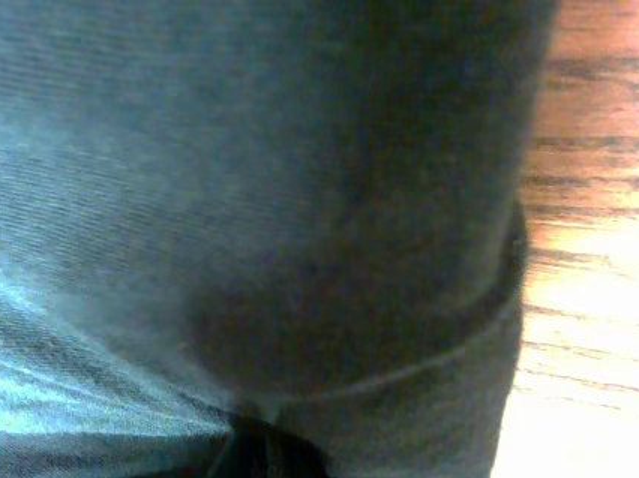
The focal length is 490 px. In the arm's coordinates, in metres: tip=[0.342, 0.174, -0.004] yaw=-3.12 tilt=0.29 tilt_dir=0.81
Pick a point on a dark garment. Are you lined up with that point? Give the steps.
Dark garment: at (158, 219)
Spot straight below the gripper: (267, 445)
Gap right in the image ≈ -0.015 m
Gap up in the image ≈ 0.049 m
Image right, in the arm's axes = (cos(yaw), sin(yaw)) = (cos(-3.12), sin(-3.12)) = (-1.000, -0.022)
Image up, in the arm's axes = (-sin(yaw), cos(yaw)) = (0.022, -1.000)
Move = gap right · image right + gap up · image up = -0.015 · (-1.000, -0.022) + 0.049 · (0.022, -1.000) = (0.016, -0.049) m
New position = tip + move = (0.342, 0.174) + (0.016, -0.049) = (0.358, 0.125) m
Distance to move = √(0.016² + (-0.049)²) = 0.052 m
Lined up (within 0.02 m)? 0.052 ≥ 0.02, so no
